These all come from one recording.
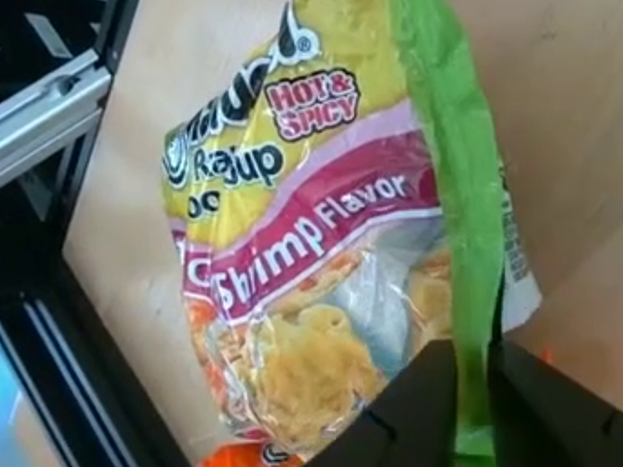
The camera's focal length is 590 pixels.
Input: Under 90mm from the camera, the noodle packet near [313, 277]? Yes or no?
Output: no
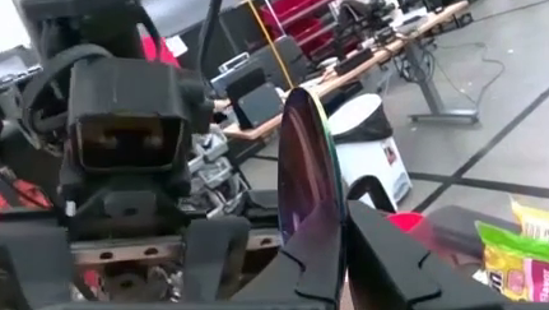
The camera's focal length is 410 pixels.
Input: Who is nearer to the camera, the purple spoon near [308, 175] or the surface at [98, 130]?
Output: the purple spoon near [308, 175]
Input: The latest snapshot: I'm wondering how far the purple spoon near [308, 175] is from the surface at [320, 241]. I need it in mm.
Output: 35mm
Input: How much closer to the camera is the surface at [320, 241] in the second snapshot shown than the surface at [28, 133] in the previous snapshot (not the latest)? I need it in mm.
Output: 193mm
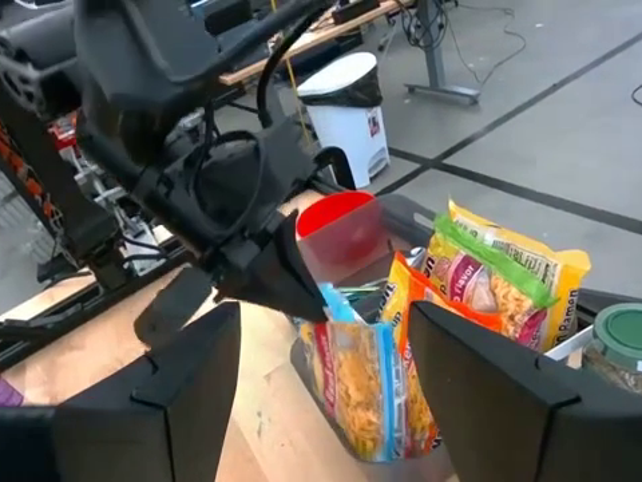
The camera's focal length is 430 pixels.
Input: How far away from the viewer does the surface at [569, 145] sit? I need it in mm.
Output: 2191mm
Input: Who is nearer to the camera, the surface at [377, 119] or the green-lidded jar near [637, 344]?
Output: the green-lidded jar near [637, 344]
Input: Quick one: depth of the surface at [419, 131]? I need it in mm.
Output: 2810mm
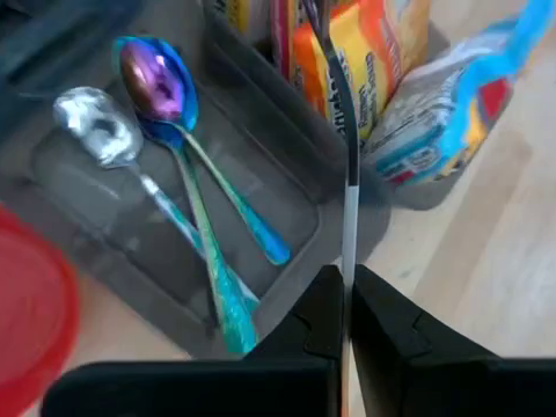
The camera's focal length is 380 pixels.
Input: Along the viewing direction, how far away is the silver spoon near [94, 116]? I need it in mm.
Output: 233mm
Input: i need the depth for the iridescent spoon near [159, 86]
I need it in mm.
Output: 236mm
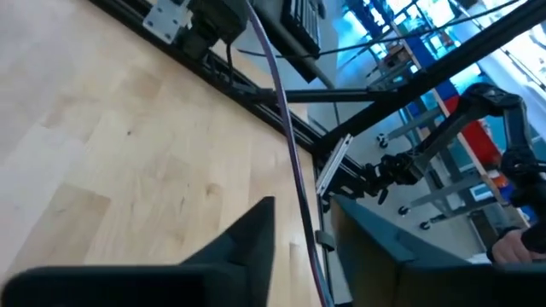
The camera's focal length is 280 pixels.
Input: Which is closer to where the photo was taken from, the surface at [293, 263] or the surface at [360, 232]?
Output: the surface at [360, 232]
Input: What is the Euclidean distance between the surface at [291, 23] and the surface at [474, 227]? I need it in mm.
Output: 5166mm
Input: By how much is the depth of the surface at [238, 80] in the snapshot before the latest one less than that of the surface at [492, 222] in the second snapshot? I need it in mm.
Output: 170mm
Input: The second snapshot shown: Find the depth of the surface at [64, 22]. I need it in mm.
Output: 210mm
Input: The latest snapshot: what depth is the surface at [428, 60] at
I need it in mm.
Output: 4248mm
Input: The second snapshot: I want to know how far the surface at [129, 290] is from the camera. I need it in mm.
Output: 207mm
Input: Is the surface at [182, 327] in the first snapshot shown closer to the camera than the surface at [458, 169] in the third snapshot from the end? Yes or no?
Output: yes
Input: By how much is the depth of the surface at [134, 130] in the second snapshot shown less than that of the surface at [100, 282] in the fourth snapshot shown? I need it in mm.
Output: 69mm
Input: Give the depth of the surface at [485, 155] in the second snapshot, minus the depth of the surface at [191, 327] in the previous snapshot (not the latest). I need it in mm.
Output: 2120mm
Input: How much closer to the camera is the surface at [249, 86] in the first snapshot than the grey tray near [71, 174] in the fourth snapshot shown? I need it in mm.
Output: 114mm
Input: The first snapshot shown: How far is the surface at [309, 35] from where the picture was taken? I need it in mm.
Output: 122mm
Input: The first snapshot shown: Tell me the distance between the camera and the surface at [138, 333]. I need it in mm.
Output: 289mm
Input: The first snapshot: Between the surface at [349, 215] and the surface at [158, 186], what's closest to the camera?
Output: the surface at [349, 215]
